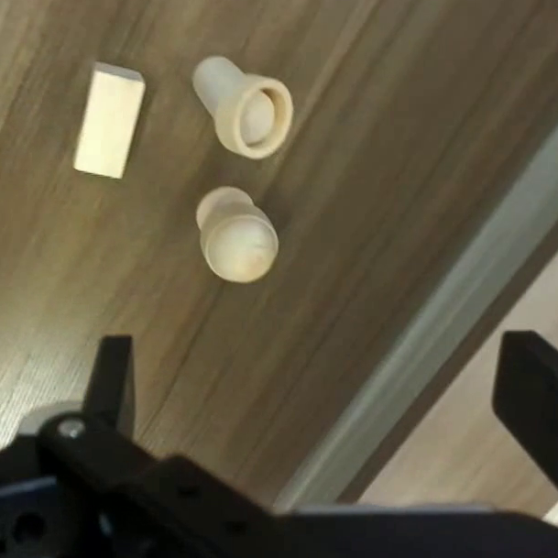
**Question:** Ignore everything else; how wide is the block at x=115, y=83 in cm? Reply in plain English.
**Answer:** In reality, the block at x=115, y=83 is 3.0 centimeters wide.

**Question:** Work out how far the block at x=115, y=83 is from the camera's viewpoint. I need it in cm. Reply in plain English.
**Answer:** The block at x=115, y=83 appears at a camera distance of 38.7 centimeters.

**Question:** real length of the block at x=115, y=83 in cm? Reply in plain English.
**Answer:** The true length of the block at x=115, y=83, not its pixel size, is 6.4 centimeters.

